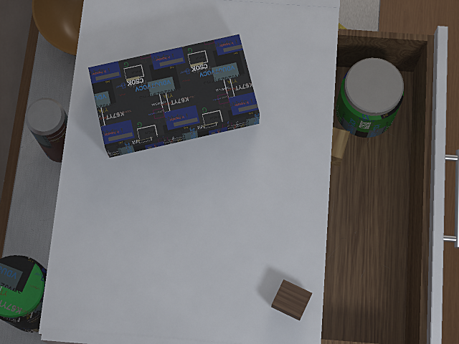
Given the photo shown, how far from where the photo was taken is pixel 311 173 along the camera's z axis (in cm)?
107.8

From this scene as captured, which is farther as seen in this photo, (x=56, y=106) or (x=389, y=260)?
(x=56, y=106)

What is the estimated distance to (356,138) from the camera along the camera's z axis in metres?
1.234

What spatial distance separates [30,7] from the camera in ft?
7.804

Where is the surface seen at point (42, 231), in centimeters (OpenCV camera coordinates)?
(-26.6, 8.5, 136.7)

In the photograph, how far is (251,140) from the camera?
1.090 metres

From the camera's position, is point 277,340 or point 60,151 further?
point 60,151

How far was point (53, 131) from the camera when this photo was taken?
4.165ft

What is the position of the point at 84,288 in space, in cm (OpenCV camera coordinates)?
(-15.7, 12.7, 104.6)

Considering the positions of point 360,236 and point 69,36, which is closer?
point 360,236

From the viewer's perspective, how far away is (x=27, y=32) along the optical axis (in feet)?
7.784

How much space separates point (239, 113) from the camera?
41.73 inches

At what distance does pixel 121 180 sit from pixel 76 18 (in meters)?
0.460

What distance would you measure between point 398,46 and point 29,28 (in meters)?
1.409

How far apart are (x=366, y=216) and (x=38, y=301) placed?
16.69 inches

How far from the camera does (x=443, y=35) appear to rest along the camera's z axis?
3.737 ft

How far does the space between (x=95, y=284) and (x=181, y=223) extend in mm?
115
